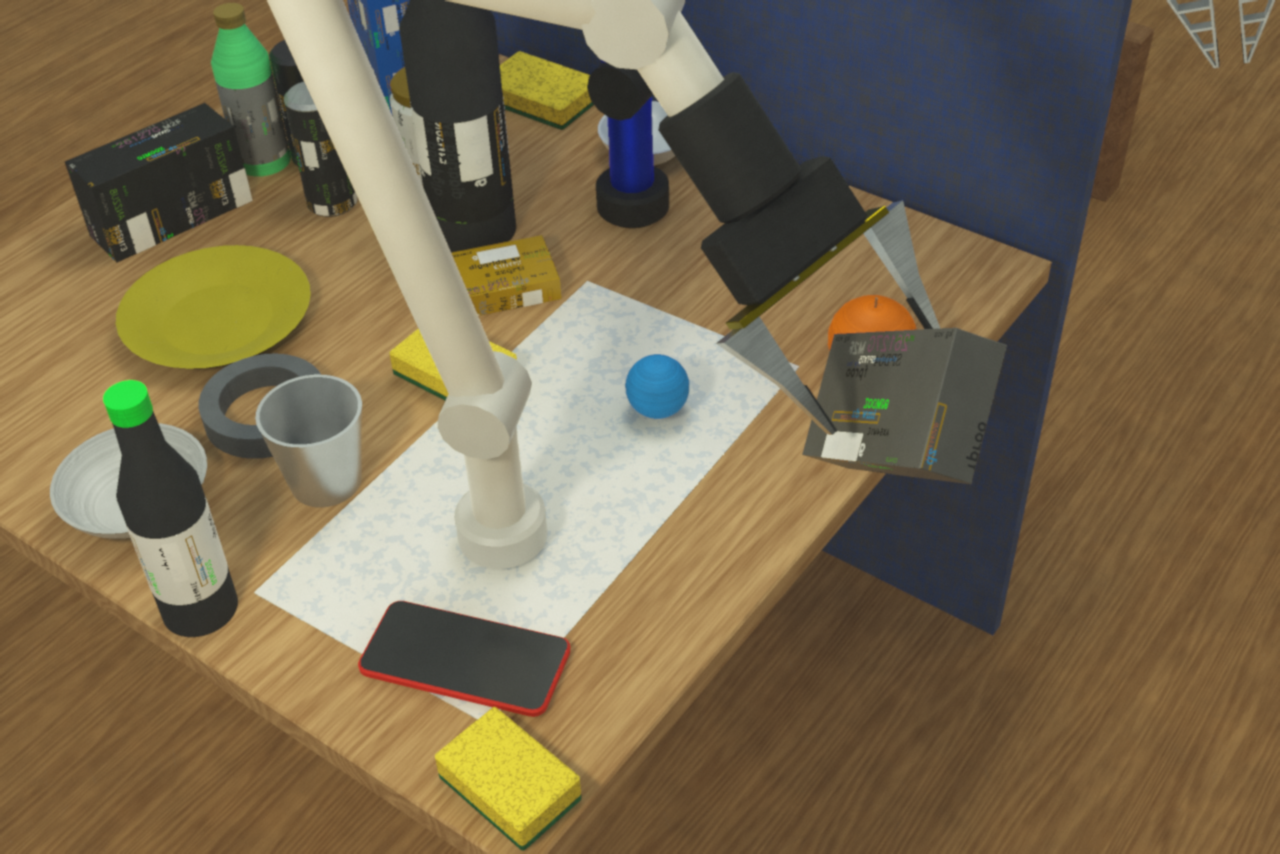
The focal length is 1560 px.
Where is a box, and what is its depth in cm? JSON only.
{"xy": [907, 402], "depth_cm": 102.1}
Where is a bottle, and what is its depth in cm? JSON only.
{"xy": [168, 519], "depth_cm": 112.5}
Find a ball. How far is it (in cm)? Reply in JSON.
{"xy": [657, 386], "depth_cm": 133.6}
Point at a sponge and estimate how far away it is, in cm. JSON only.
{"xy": [544, 90], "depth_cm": 171.7}
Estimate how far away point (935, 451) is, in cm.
98.6
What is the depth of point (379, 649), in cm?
119.0
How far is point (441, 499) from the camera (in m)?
1.31
